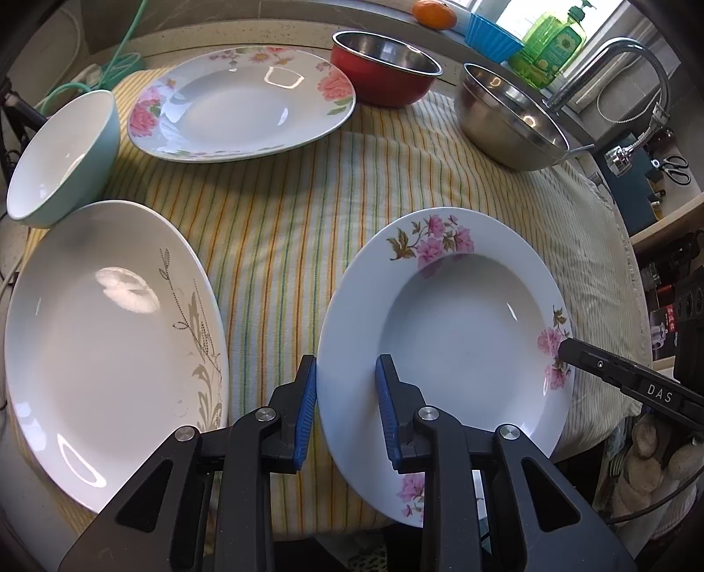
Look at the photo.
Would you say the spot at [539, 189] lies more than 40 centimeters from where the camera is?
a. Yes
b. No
b
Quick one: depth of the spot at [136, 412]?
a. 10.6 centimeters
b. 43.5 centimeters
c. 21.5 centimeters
a
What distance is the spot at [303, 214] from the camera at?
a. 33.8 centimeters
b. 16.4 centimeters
b
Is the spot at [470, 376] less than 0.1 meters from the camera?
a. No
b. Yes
a
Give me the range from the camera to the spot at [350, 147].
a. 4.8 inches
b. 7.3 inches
b
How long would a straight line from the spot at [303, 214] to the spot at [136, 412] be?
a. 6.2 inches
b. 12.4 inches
a
